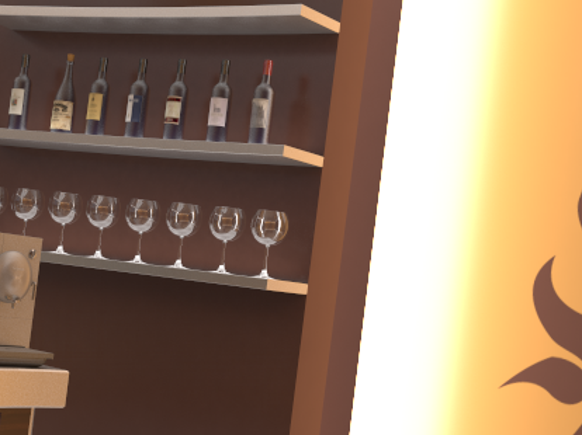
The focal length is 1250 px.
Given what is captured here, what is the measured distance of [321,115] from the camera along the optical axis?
415 cm

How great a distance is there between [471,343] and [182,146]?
1315 mm

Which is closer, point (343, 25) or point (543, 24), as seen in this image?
point (343, 25)

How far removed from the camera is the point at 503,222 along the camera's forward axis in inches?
180

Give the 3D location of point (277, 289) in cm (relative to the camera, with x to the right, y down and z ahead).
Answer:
(-4, 23, 394)

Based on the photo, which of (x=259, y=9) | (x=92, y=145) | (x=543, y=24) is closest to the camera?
(x=259, y=9)

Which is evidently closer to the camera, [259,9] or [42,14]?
[259,9]

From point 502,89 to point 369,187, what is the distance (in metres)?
1.13

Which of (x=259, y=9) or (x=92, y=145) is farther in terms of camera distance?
(x=92, y=145)

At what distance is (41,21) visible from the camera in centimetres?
450

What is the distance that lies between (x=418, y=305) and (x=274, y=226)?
0.98 metres

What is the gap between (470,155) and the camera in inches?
185

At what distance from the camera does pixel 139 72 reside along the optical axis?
4352 mm

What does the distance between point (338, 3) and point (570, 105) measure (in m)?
0.92

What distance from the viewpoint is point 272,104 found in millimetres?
4104

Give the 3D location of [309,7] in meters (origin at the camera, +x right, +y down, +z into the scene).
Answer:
(0.06, -0.70, 4.22)

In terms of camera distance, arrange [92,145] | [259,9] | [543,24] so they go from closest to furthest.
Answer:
1. [259,9]
2. [92,145]
3. [543,24]

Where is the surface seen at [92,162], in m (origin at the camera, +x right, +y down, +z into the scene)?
(-0.73, -0.20, 4.55)

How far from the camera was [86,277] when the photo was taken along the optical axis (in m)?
4.51

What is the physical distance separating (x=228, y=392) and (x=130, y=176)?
87 cm

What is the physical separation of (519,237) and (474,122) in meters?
0.48

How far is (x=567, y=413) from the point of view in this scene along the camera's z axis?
4.31m

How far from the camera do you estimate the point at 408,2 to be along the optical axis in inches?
196
